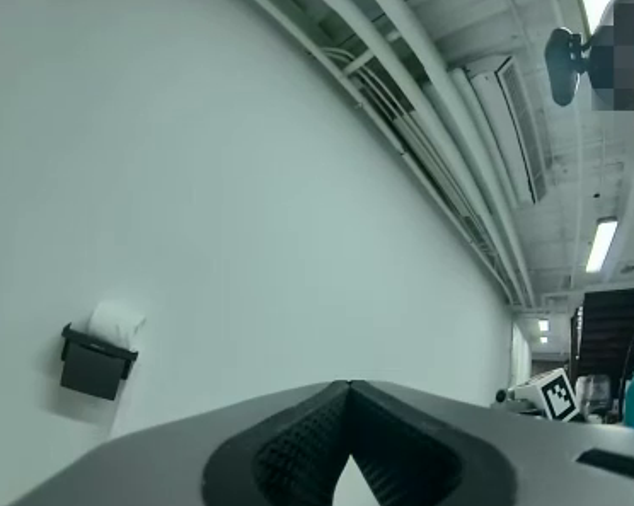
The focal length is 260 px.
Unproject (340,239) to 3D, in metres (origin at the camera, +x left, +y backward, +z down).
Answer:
(-0.100, -1.128, -0.060)

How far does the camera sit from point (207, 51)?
0.786 meters

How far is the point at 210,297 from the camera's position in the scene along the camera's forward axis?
2.406 feet

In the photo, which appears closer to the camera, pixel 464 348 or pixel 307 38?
pixel 307 38

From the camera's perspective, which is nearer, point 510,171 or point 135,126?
point 135,126

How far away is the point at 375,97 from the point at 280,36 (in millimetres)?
594

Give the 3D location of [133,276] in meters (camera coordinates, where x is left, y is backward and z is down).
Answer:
(0.474, -0.601, 0.059)

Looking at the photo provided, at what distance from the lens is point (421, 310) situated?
154.6 centimetres

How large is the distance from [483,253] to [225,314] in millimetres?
2514

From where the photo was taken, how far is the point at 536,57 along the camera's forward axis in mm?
925

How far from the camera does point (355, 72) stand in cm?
117.2

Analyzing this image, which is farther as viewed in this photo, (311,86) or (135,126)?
(311,86)

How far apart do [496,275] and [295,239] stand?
2708 millimetres

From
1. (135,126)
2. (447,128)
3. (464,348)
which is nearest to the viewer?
(135,126)

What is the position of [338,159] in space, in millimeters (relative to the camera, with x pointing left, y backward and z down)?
(-96, -1186, -448)

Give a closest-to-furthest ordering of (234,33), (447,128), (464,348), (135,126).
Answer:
(135,126) → (234,33) → (447,128) → (464,348)

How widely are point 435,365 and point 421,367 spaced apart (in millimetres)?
218

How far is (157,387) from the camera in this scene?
1.940ft

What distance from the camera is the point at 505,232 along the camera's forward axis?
2.026 m

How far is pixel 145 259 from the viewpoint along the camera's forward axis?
24.70 inches

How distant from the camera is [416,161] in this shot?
1.565 m

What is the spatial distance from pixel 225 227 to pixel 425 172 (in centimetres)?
140.3

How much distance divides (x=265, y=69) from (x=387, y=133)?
0.760m
